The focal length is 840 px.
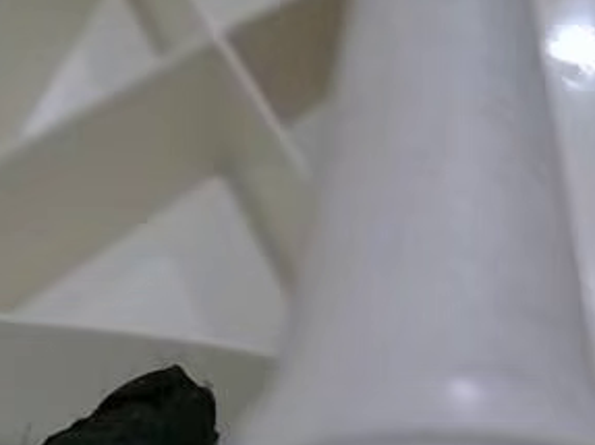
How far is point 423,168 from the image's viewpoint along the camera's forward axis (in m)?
0.098

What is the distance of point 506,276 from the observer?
0.086 m

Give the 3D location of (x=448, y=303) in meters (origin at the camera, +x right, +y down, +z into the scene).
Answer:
(0.015, 0.008, 0.080)

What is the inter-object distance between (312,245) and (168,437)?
29mm

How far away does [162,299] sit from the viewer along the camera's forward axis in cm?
17.2

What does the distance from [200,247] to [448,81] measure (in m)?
0.088

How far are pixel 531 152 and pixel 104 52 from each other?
149 millimetres

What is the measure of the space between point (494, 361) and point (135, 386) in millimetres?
44

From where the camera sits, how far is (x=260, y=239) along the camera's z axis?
18.5 cm

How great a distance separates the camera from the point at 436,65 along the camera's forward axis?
4.35 inches

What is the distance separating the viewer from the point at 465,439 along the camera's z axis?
6.8 centimetres

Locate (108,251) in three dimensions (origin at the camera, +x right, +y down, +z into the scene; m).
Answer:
(-0.039, 0.007, 0.183)

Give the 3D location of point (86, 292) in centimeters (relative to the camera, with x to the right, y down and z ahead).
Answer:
(-4.1, 1.5, 17.3)

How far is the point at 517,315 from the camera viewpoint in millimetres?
83

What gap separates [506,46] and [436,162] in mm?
28

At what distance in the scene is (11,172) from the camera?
6.78 inches

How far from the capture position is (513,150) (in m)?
0.102
